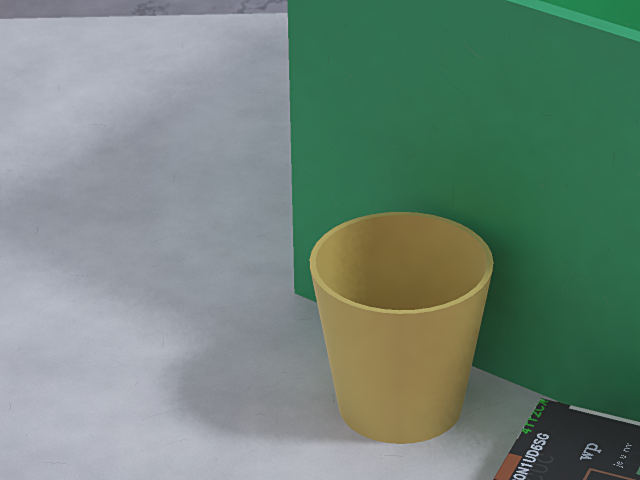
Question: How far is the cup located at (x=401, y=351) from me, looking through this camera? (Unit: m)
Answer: 1.126m

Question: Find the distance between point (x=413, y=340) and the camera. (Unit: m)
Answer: 1.121m

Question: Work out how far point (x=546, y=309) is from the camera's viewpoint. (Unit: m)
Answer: 1.172m

